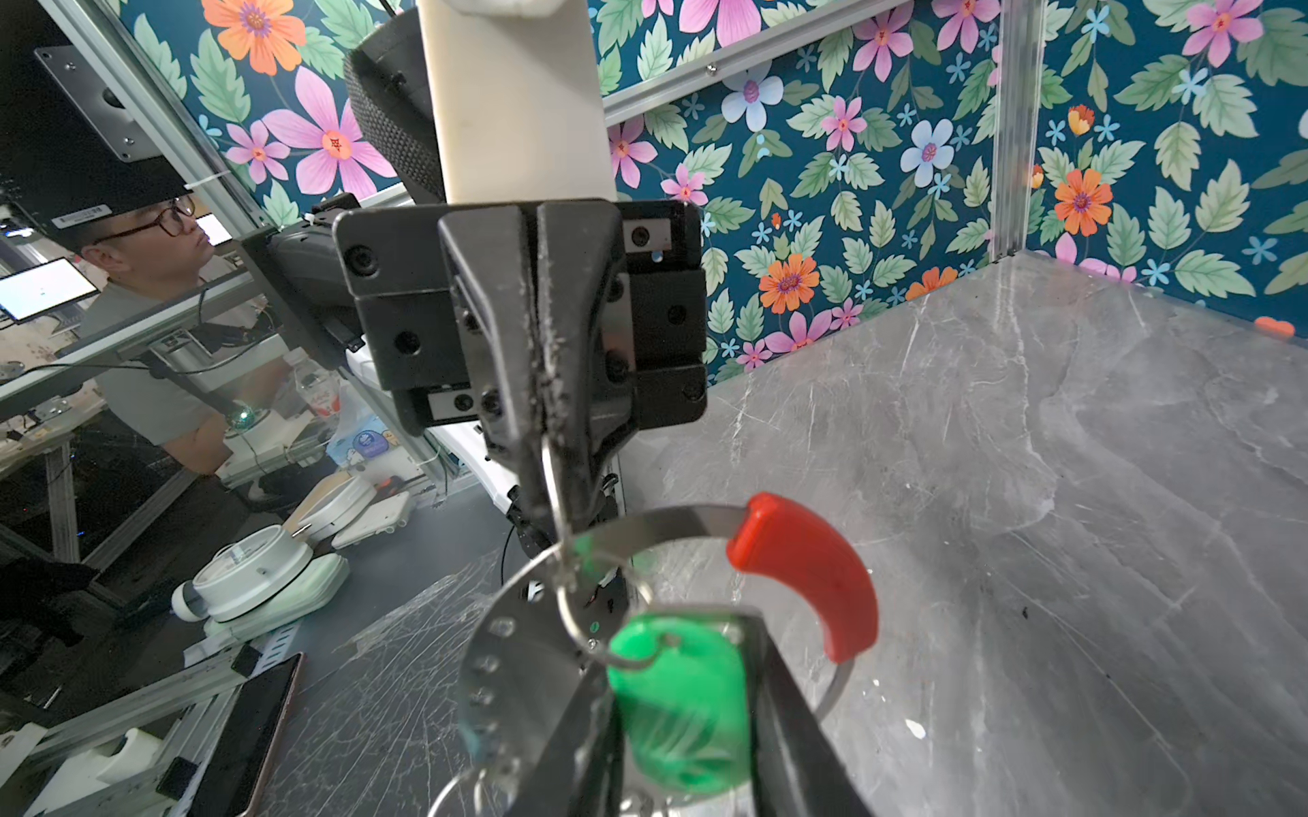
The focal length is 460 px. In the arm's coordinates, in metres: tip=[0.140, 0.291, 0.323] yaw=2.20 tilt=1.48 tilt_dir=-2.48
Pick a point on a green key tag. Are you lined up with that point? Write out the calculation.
Green key tag: at (680, 713)
Where the gripper would land if lowered vertically: (680, 656)
Gap right in the image ~ 0.003 m
Gap up in the image ~ -0.015 m
Image right, in the arm's axes = (cos(yaw), sin(yaw)) = (cos(2.20), sin(2.20)) = (-0.589, 0.808)
Image up, in the arm's axes = (-sin(yaw), cos(yaw)) = (-0.808, -0.589)
Move = gap right * image right + gap up * image up = 0.003 * (-0.589, 0.808) + (-0.015) * (-0.808, -0.589) = (0.010, 0.011) m
New position = tip + move = (0.140, 0.291) + (0.010, 0.011) = (0.150, 0.302) m
Length of the move = sqrt(0.010**2 + 0.011**2) = 0.015 m
Lined up (within 0.02 m)? 0.015 < 0.02, so yes
